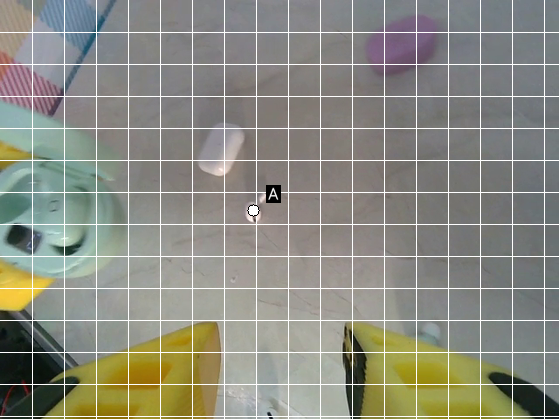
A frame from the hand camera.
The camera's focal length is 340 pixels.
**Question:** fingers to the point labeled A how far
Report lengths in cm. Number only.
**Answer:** 23.6

